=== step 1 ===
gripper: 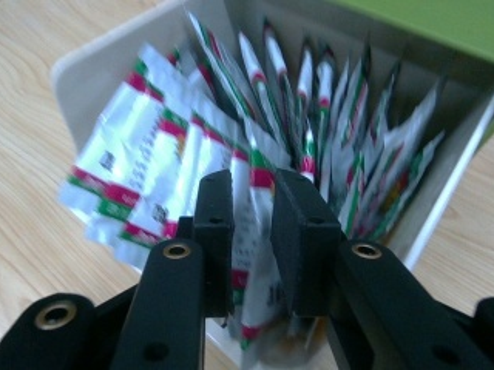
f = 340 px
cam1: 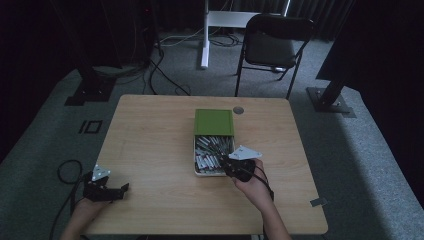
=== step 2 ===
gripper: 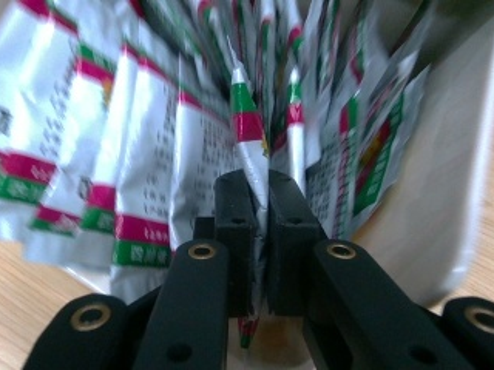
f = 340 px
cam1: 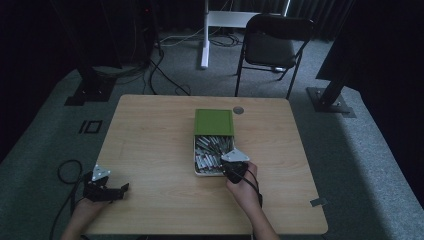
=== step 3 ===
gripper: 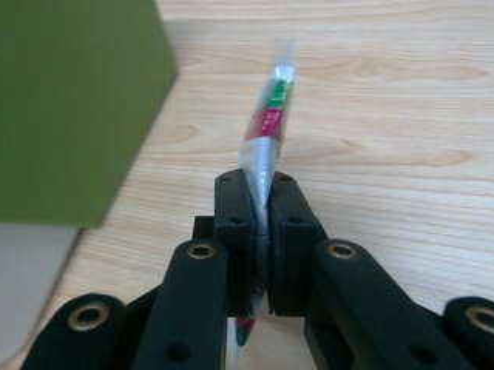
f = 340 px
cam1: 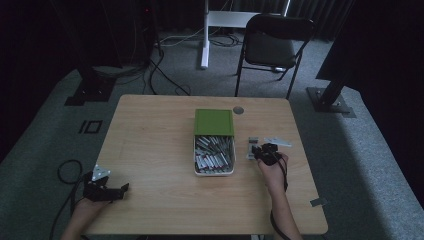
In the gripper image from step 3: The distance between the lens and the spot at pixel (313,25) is 9.1 inches.
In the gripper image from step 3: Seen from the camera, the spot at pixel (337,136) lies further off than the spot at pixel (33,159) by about 2.4 inches.
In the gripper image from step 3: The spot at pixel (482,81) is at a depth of 7.3 inches.
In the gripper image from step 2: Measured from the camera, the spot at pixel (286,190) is 3.7 inches away.
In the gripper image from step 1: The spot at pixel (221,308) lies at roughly 3.1 inches from the camera.
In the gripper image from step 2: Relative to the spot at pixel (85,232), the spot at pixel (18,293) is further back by 1.8 inches.
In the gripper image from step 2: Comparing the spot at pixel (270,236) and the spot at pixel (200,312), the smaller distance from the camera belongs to the spot at pixel (200,312).
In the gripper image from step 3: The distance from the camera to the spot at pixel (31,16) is 4.2 inches.
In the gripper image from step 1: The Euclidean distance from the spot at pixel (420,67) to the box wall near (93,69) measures 5.6 inches.
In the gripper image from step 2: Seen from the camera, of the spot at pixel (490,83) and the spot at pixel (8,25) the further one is the spot at pixel (8,25).
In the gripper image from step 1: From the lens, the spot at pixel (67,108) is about 5.1 inches away.
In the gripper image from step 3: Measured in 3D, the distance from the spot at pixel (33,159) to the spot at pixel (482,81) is 8.6 inches.
